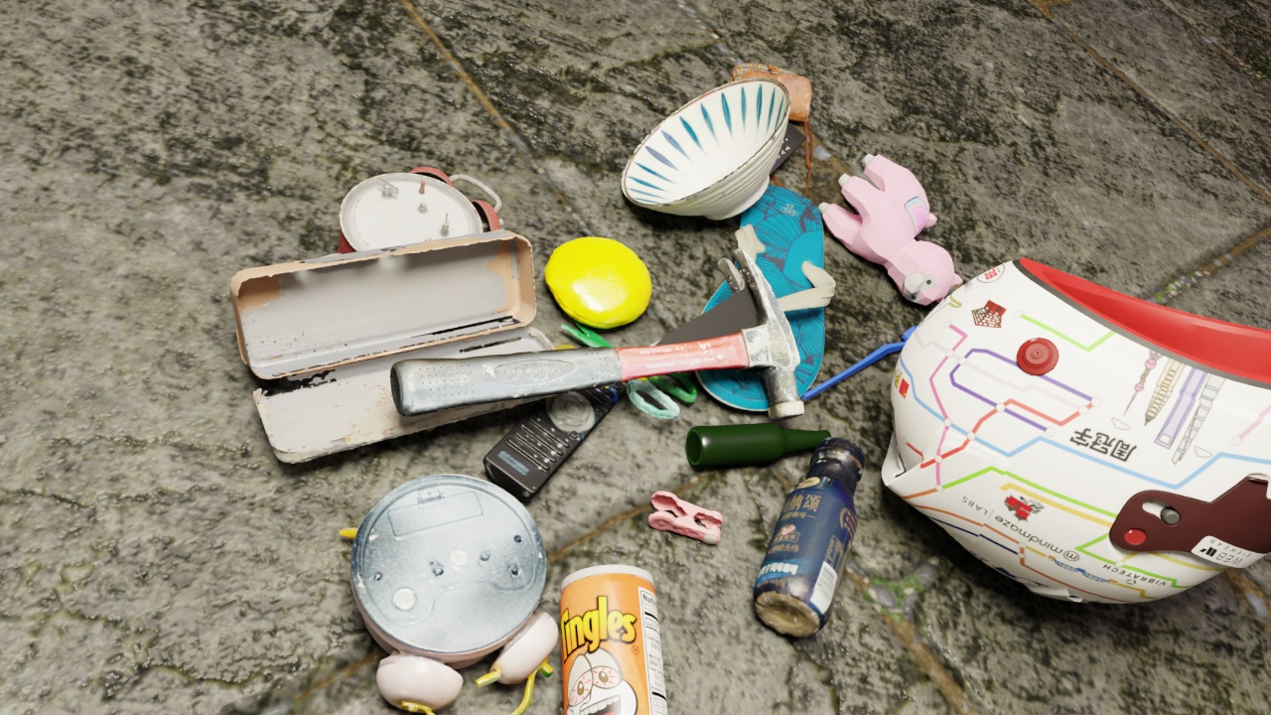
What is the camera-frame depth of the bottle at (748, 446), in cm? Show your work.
Edges: (685, 443), (830, 436)
Real size across the view ≈ 11.5 cm
Size in the image = sqrt((830 - 685)^2 + (443 - 436)^2) = 145 px
Focal length ≈ 910 px
Distance = focal length * real size / size in the image = 910 * 11.5 / 145 = 72.2 cm
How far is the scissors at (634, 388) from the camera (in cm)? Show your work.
Edges: (561, 329), (697, 395)
Real size across the view ≈ 12.1 cm
Size in the image = sqrt((697 - 561)^2 + (395 - 329)^2) = 151 px
Distance = focal length * real size / size in the image = 910 * 12.1 / 151 = 72.9 cm
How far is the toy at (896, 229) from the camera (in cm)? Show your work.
Edges: (842, 174), (961, 284)
Real size across the view ≈ 16.3 cm
Size in the image = sqrt((961 - 842)^2 + (284 - 174)^2) = 162 px
Distance = focal length * real size / size in the image = 910 * 16.3 / 162 = 91.6 cm
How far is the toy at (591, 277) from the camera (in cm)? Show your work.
Edges: (546, 282), (651, 282)
Real size across the view ≈ 9.0 cm
Size in the image = 651 - 546 = 105 px
Distance = focal length * real size / size in the image = 910 * 9.0 / 105 = 78.0 cm
